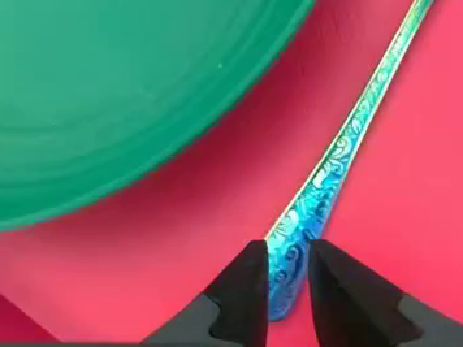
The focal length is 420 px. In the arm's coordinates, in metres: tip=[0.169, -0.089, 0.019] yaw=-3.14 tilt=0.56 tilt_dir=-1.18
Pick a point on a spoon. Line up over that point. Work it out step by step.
Spoon: at (302, 220)
Going straight down, the gripper lands at: (294, 253)
Error right in the image: about 0.003 m
Error up in the image: about 0.010 m
Image right, in the arm's axes = (cos(yaw), sin(yaw)) = (cos(-3.14), sin(-3.14)) = (-1.000, -0.002)
Image up, in the arm's axes = (-sin(yaw), cos(yaw)) = (0.002, -1.000)
Move = error right * image right + error up * image up = 0.003 * (-1.000, -0.002) + 0.010 * (0.002, -1.000) = (-0.003, -0.010) m
Goal = tip + move = (0.169, -0.089) + (-0.003, -0.010) = (0.166, -0.099) m
Length of the move = sqrt((-0.003)^2 + (-0.010)^2) = 0.010 m
Already lined up (within 0.02 m)? 0.010 < 0.02, so yes
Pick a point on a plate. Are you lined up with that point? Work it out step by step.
Plate: at (37, 65)
Going straight down, the gripper lands at: (294, 253)
Error right in the image: about -0.097 m
Error up in the image: about 0.070 m
Image right, in the arm's axes = (cos(yaw), sin(yaw)) = (cos(-3.14), sin(-3.14)) = (-1.000, -0.002)
Image up, in the arm's axes = (-sin(yaw), cos(yaw)) = (0.002, -1.000)
Move = error right * image right + error up * image up = -0.097 * (-1.000, -0.002) + 0.070 * (0.002, -1.000) = (0.097, -0.070) m
Goal = tip + move = (0.169, -0.089) + (0.097, -0.070) = (0.266, -0.159) m
Length of the move = sqrt(0.097^2 + (-0.070)^2) = 0.120 m
Lined up (within 0.02 m)? 0.120 >= 0.02, so no
